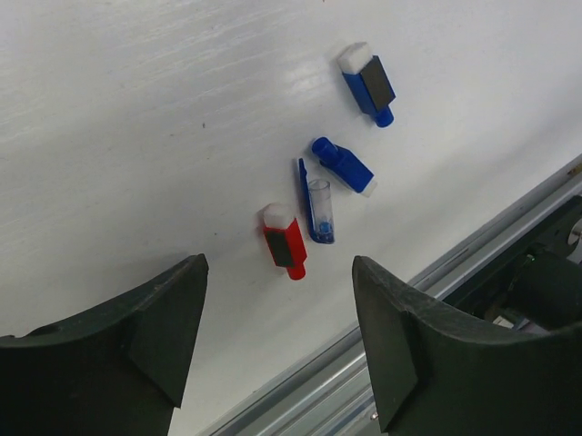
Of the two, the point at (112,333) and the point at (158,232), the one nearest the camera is the point at (112,333).
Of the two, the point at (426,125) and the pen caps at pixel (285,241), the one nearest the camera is the pen caps at pixel (285,241).
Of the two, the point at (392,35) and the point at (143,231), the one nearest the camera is the point at (143,231).
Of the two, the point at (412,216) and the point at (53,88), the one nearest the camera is the point at (53,88).
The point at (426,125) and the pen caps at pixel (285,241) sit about 10 centimeters from each other.
